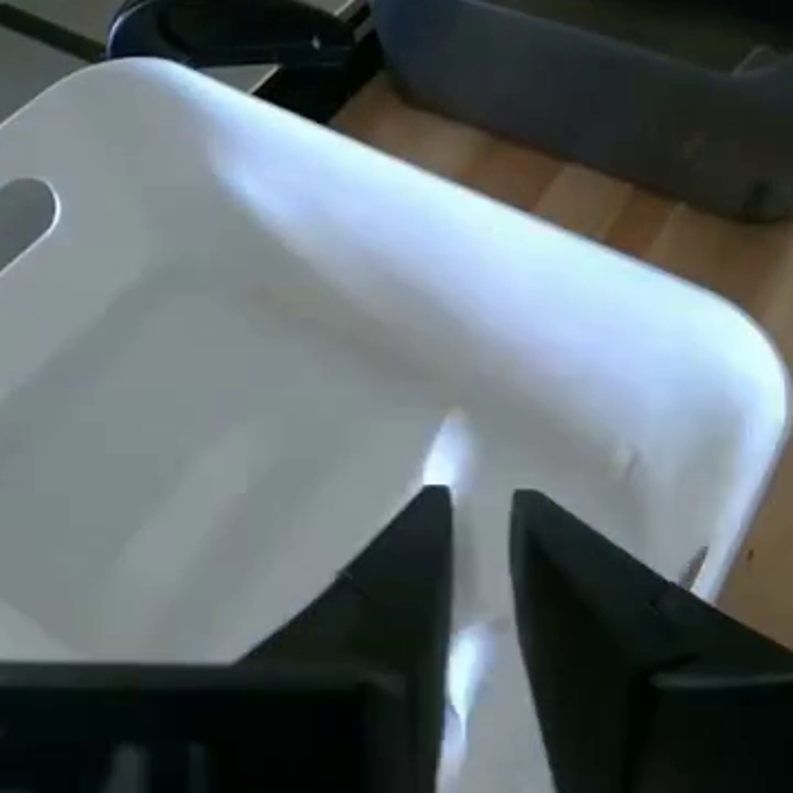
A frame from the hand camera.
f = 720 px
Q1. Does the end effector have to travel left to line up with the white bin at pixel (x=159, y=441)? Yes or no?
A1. Yes.

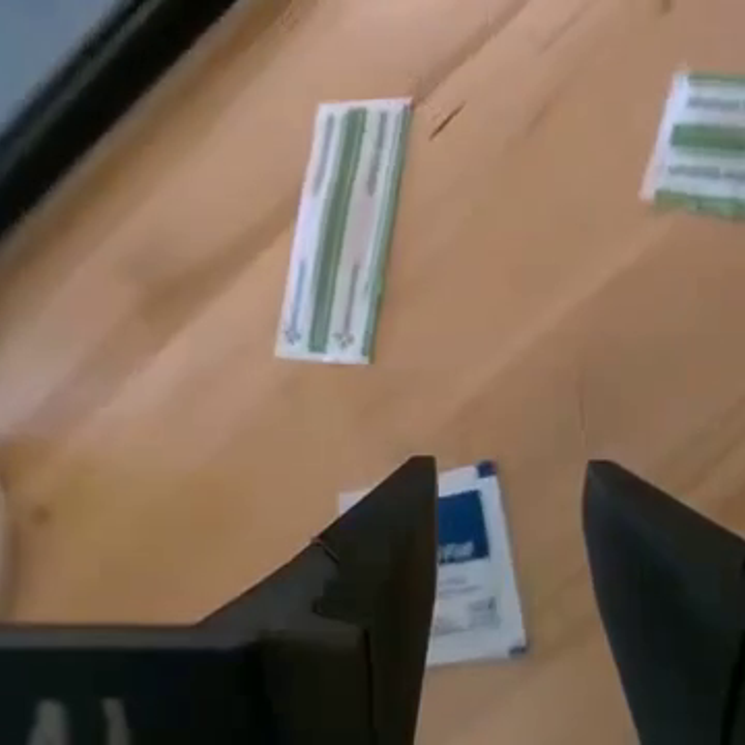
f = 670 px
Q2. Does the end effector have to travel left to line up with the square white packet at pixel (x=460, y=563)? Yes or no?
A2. Yes.

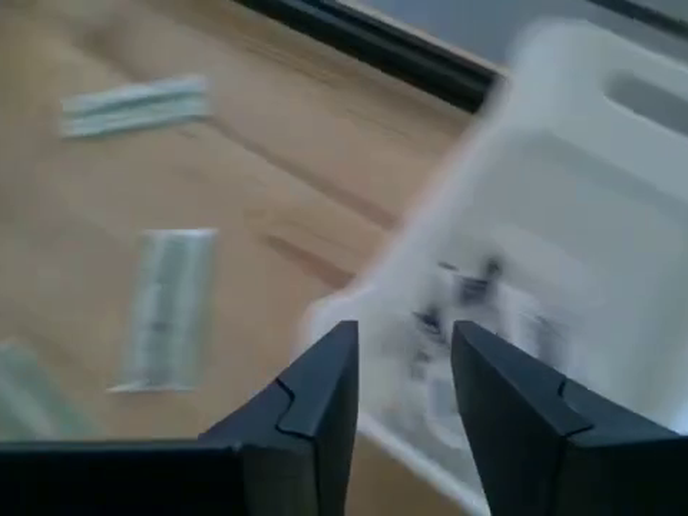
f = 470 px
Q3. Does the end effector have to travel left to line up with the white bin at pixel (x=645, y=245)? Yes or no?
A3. No.

